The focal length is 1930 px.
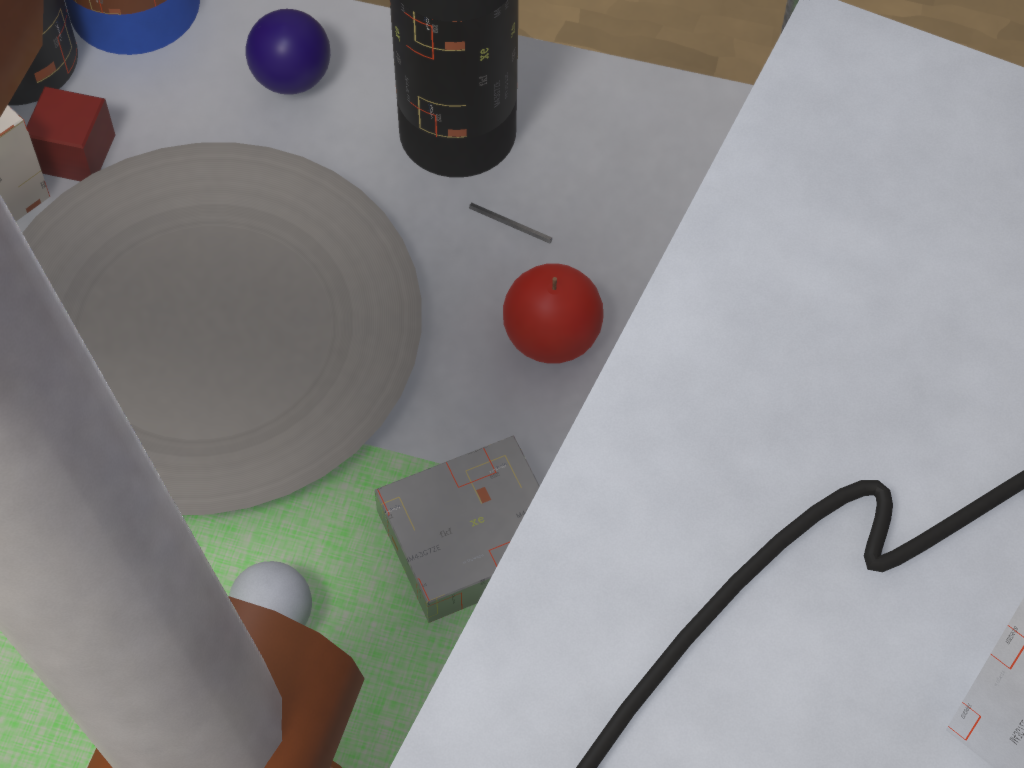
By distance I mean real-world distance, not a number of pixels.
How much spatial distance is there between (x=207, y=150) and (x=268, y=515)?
0.254 m

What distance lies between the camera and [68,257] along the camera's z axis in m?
1.182

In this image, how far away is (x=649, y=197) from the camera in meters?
1.222

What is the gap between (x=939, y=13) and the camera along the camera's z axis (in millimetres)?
2221

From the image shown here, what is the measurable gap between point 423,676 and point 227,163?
36.2 cm

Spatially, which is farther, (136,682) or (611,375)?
(611,375)

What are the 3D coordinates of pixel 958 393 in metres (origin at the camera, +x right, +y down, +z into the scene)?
(0.180, 0.004, 0.776)

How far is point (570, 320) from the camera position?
1.118m

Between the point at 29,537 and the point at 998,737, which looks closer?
the point at 29,537

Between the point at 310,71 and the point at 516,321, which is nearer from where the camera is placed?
the point at 516,321

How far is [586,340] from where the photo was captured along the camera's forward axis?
1.129 m

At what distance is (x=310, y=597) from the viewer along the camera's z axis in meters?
1.053

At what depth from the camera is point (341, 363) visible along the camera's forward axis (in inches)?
45.24

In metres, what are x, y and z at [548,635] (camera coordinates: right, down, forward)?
(0.014, 0.094, 0.722)

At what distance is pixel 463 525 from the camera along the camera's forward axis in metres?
1.073

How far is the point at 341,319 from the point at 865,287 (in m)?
0.443

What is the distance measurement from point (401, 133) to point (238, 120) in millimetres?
110
